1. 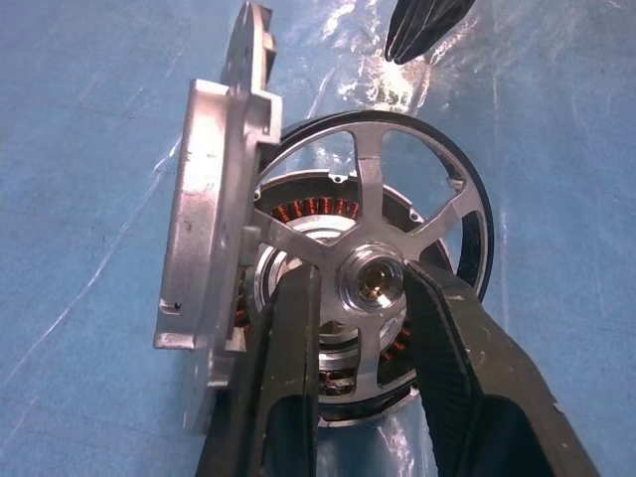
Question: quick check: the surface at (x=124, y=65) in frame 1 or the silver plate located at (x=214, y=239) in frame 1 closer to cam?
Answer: the silver plate located at (x=214, y=239) in frame 1

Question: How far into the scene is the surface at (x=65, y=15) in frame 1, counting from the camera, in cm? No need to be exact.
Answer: 26cm

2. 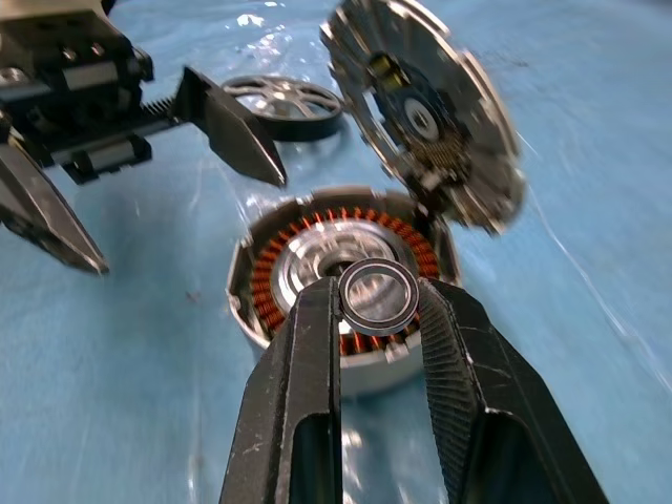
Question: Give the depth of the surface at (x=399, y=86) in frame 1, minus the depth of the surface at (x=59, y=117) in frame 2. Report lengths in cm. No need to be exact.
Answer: 8cm

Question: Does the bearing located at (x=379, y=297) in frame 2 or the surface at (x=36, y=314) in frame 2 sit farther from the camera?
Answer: the surface at (x=36, y=314) in frame 2

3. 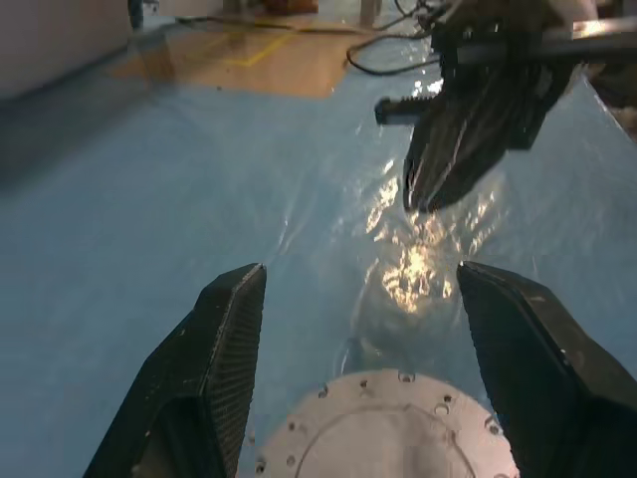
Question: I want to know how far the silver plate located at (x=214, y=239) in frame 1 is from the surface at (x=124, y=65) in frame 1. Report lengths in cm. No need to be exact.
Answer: 22cm

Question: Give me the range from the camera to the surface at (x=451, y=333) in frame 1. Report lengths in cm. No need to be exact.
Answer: 7cm

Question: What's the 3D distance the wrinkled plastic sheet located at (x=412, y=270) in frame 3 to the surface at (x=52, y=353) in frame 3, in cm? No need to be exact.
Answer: 21cm

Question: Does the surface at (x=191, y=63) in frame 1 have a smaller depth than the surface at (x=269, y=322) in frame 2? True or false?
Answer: false

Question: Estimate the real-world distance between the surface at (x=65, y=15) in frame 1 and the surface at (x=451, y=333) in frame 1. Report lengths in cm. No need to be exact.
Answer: 33cm

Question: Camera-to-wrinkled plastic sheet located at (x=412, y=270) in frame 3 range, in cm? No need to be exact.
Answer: 25cm

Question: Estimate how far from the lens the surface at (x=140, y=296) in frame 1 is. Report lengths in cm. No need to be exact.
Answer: 16cm

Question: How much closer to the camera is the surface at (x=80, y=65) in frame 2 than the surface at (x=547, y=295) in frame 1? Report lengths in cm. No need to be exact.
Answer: 2cm

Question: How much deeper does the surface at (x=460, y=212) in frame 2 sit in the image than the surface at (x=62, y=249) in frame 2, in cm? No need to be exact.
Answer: 3cm

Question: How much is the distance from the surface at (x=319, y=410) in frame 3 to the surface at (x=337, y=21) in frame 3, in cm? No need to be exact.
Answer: 78cm

